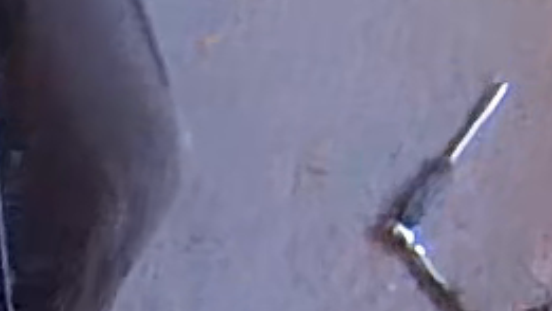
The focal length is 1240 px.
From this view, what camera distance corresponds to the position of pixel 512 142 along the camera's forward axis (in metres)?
1.30

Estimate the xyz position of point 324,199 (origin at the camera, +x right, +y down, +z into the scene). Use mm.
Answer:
(50, 46, 1277)

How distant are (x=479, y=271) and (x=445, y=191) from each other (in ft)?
0.30

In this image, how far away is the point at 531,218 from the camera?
128.2 cm

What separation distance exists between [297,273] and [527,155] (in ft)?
0.90

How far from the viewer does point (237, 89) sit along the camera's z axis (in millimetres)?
1311

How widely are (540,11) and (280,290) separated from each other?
1.364 ft

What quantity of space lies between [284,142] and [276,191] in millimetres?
51

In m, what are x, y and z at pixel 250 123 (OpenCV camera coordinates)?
(-0.026, -0.033, 1.292)

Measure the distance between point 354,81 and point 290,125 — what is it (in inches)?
3.36

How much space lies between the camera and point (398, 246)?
4.182ft

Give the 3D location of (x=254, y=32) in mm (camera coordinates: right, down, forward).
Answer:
(-22, -130, 1332)

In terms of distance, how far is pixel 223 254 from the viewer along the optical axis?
4.154 feet

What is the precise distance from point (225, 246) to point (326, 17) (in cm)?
26.9

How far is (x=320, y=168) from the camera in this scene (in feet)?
4.22

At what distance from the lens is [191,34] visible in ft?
4.43

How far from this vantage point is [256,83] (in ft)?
4.30

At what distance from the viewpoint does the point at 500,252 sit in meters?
1.28
